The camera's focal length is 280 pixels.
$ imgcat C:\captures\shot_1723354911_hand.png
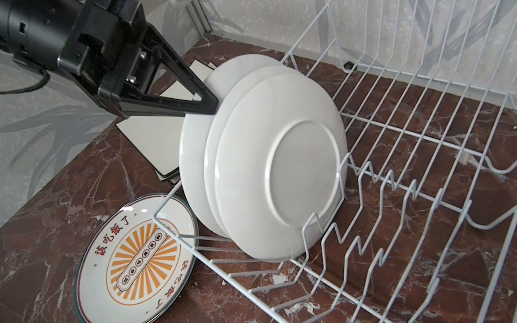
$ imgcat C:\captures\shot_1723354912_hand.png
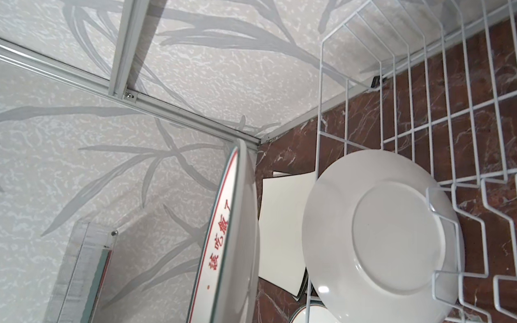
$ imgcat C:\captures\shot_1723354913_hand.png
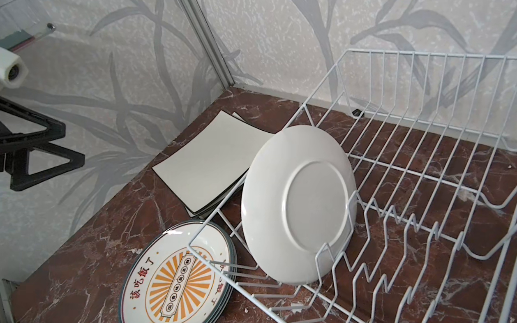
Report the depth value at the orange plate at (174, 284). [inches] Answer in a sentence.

The depth is 18.3 inches.

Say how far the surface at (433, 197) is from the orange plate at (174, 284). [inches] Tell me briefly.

Roughly 17.0 inches.

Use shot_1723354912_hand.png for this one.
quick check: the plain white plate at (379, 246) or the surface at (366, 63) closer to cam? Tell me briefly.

Should be the plain white plate at (379, 246).

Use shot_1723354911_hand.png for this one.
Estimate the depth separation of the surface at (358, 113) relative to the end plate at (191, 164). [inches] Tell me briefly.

Estimated 6.8 inches.

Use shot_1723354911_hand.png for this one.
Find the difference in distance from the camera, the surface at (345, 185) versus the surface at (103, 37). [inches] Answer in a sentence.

It's 5.6 inches farther away.

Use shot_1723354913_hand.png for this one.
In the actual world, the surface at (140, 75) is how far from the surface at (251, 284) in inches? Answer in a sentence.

I get 23.2 inches.

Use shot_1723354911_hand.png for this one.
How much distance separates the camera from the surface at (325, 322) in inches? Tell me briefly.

Close to 11.9 inches.

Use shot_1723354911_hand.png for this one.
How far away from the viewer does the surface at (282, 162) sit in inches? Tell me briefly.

About 11.2 inches.

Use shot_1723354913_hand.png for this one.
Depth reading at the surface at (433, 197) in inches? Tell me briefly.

Approximately 15.4 inches.

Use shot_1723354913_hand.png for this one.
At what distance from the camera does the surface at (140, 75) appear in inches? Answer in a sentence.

It's 30.0 inches away.

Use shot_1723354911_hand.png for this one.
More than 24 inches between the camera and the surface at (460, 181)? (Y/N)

N

